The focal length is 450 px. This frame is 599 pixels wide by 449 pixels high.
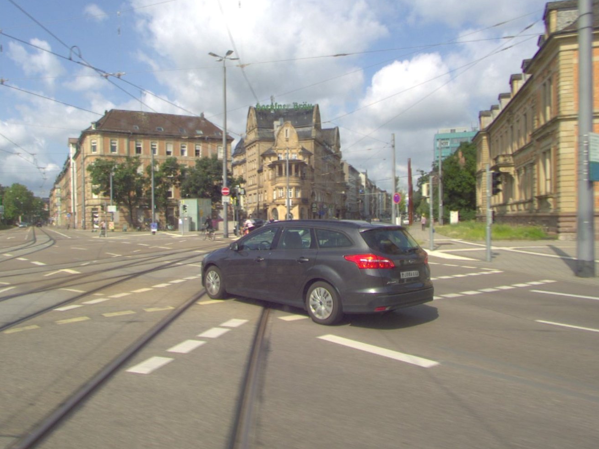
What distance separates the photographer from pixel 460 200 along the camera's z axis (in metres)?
70.0

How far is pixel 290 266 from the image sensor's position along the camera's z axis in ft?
22.1

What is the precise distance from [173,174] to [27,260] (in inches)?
2204

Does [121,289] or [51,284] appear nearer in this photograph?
[121,289]

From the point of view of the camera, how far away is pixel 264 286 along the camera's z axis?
7079 millimetres

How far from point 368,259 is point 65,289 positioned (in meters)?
6.91

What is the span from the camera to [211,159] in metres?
68.7

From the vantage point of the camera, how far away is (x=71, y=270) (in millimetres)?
12984

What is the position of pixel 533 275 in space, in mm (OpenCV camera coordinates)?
(6542, 1382, 13593)

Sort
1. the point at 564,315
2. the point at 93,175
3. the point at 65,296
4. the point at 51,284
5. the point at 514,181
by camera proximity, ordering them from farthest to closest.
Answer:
1. the point at 93,175
2. the point at 514,181
3. the point at 51,284
4. the point at 65,296
5. the point at 564,315

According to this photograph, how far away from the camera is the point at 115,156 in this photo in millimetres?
70533

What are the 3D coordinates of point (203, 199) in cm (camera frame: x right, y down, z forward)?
(-1301, -320, 5924)

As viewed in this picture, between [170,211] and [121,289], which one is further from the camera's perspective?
[170,211]

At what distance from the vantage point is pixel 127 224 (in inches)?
2820

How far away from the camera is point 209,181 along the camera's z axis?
6789cm

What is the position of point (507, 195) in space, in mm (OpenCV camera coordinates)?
(19017, -2609, 44171)

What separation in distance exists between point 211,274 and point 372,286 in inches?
129

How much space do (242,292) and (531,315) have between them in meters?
4.77

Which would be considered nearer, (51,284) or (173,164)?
(51,284)

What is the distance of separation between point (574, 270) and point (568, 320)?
6.70 meters

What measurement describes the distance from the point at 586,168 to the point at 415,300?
9.54 m

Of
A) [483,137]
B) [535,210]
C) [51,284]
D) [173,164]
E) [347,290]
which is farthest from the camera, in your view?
[173,164]

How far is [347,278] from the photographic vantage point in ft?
19.9
